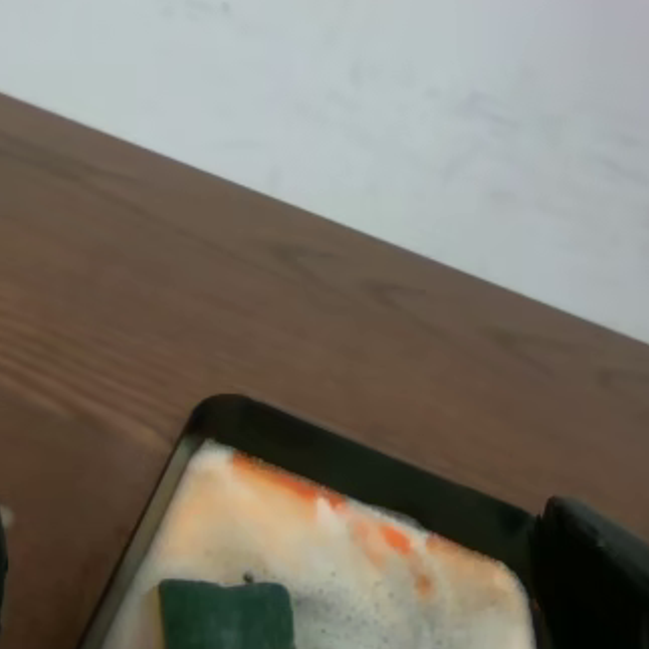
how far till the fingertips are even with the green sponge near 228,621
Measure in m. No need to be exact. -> 0.08
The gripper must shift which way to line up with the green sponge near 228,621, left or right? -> left
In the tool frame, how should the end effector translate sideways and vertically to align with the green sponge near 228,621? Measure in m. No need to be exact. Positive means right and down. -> (-0.01, 0.13)
